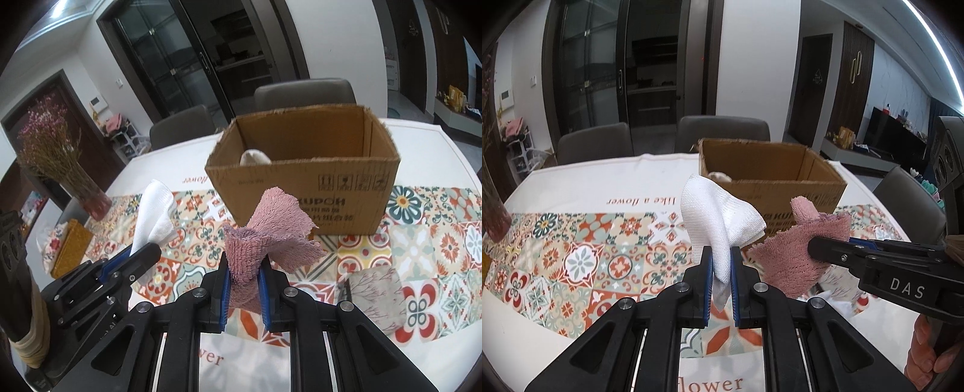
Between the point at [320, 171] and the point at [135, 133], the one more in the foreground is the point at [320, 171].
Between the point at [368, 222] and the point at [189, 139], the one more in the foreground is the point at [368, 222].
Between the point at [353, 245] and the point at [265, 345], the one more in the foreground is the point at [265, 345].
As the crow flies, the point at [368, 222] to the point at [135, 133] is 223.7 cm.
